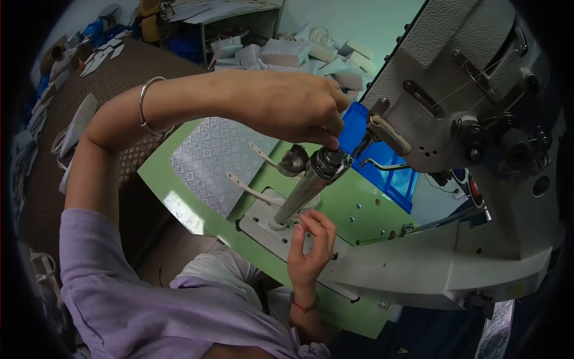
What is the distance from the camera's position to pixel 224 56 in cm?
157.4

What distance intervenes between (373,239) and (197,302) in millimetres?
692

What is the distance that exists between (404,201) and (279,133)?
849mm

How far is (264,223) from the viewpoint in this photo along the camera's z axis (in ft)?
1.899

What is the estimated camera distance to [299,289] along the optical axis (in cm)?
27.1

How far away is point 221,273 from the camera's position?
1.574 feet

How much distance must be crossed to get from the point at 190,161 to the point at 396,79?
56.9cm

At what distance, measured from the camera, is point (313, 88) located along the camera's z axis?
143mm

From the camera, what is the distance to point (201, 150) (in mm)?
533

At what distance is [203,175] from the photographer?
1.715ft

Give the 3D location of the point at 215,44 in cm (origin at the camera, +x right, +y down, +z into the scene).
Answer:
(-87.8, -154.6, 155.8)

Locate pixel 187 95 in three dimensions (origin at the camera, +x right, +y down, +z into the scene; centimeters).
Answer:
(-8.3, -6.7, 11.9)

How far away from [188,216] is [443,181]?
2.198ft

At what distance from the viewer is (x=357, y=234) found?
26.85 inches

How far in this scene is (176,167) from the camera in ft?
1.652

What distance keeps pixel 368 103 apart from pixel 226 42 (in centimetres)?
226.2

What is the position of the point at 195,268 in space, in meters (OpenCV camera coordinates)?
(-0.301, 0.280, 0.472)
